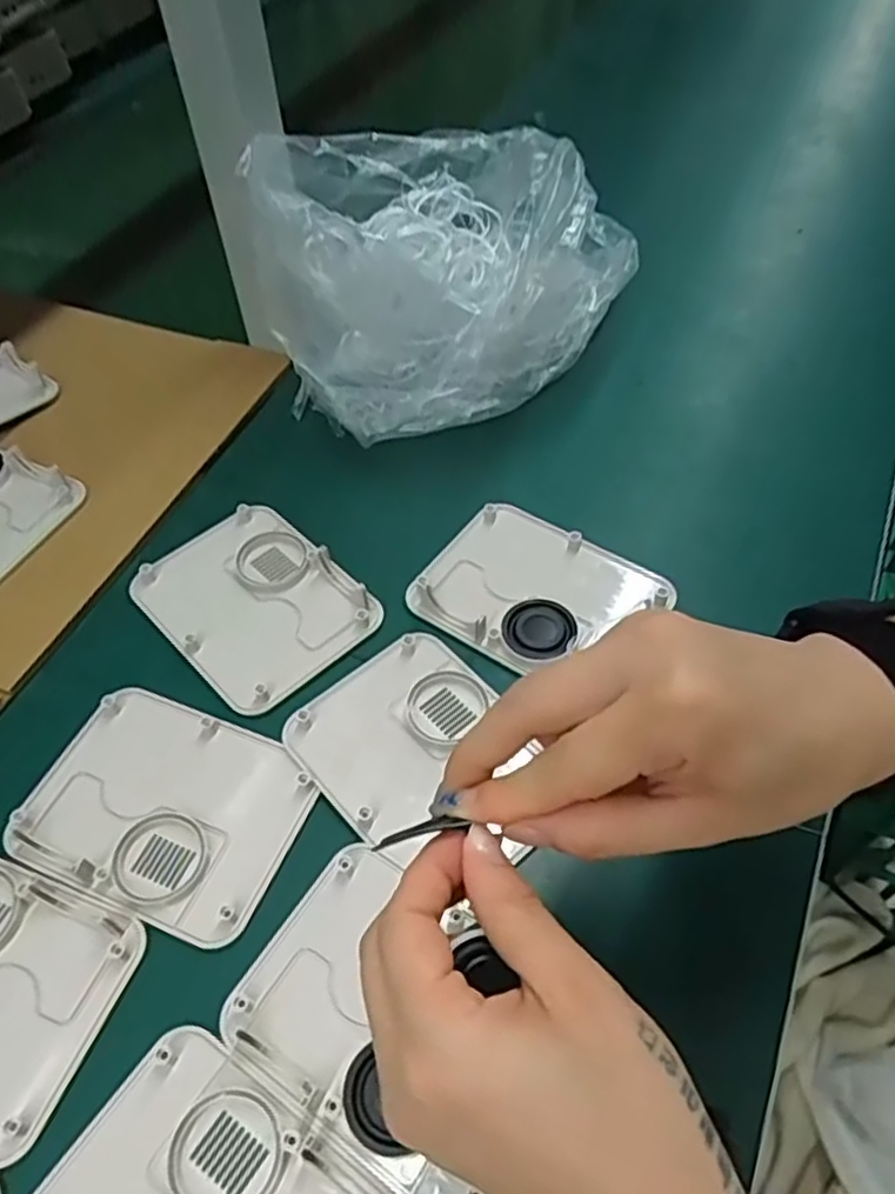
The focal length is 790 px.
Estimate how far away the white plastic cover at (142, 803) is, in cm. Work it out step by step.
Endpoints: (57, 759), (280, 865)
Real size ≈ 11.5 cm
Size in the image = √((280 − 57)² + (865 − 759)²) = 247 px
Depth = focal length × real size ÷ size in the image = 790 × 11.5 ÷ 247 = 36.8 cm
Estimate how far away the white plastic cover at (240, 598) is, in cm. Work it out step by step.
Endpoints: (189, 540), (314, 678)
Real size ≈ 10.4 cm
Size in the image = √((314 − 189)² + (678 − 540)²) = 186 px
Depth = focal length × real size ÷ size in the image = 790 × 10.4 ÷ 186 = 44.2 cm
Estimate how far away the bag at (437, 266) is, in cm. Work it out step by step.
Endpoints: (257, 264), (637, 264)
Real size ≈ 25.0 cm
Size in the image = 637 − 257 = 380 px
Depth = focal length × real size ÷ size in the image = 790 × 25.0 ÷ 380 = 52.0 cm
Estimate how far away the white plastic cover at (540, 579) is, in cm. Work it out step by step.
Endpoints: (482, 508), (673, 608)
Real size ≈ 11.9 cm
Size in the image = √((673 − 482)² + (608 − 508)²) = 216 px
Depth = focal length × real size ÷ size in the image = 790 × 11.9 ÷ 216 = 43.5 cm
